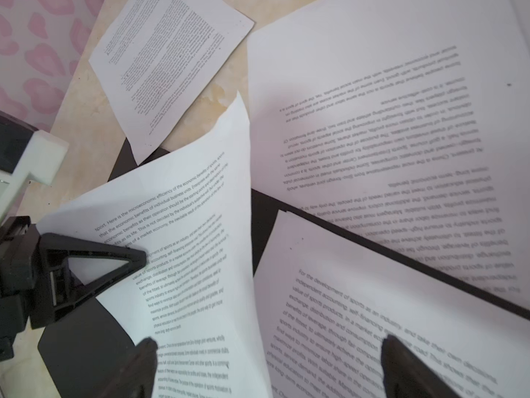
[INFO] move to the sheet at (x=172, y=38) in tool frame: 12.8 cm to the left, 13.4 cm up, 35.0 cm forward
